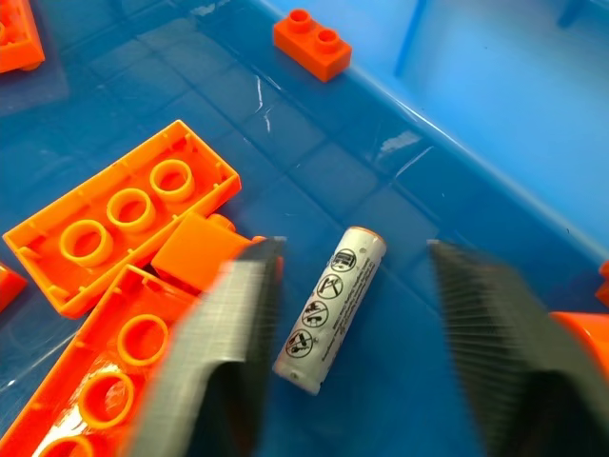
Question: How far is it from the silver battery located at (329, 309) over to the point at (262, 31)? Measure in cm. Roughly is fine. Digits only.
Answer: 14

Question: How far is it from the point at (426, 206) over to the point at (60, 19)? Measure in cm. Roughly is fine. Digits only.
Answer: 18

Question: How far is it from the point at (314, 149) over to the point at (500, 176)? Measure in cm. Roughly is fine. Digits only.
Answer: 7

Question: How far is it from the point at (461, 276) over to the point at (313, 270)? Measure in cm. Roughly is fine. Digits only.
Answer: 5

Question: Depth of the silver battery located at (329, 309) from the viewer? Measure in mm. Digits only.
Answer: 113

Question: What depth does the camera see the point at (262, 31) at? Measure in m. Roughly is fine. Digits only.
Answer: 0.18

